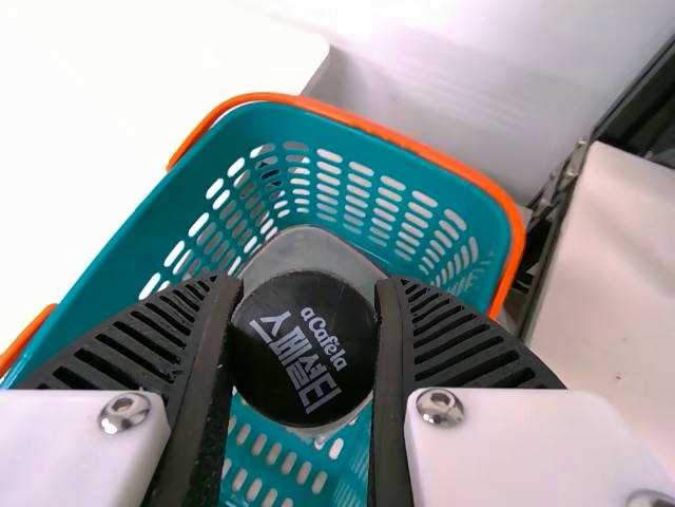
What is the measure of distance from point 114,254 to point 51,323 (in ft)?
0.197

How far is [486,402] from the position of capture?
6.7 centimetres

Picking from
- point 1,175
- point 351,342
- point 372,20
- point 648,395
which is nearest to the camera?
point 351,342

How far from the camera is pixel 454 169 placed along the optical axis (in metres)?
0.343

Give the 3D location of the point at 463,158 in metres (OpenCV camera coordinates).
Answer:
(0.238, -0.166, 0.776)

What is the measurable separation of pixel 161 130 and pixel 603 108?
61.1cm

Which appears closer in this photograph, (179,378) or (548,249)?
(179,378)

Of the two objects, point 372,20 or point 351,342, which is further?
point 372,20

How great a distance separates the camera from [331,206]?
0.475 metres

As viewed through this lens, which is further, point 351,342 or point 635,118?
point 635,118

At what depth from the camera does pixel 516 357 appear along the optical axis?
3.42 inches

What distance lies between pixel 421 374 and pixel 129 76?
0.665 metres

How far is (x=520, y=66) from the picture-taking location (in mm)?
574

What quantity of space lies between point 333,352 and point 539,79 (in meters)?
0.614

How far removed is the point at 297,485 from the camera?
41.3 centimetres

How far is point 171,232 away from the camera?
34.2cm

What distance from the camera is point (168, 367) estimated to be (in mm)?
83

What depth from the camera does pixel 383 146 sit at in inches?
14.26

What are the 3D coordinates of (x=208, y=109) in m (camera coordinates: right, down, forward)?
(-0.179, -0.191, 0.569)

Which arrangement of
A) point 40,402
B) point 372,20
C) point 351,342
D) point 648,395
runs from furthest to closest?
point 372,20 > point 648,395 > point 351,342 > point 40,402

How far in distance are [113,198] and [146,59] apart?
243mm

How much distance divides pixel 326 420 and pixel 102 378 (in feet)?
0.171

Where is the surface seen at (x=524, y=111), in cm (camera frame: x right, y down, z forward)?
(28.9, -20.9, 63.1)
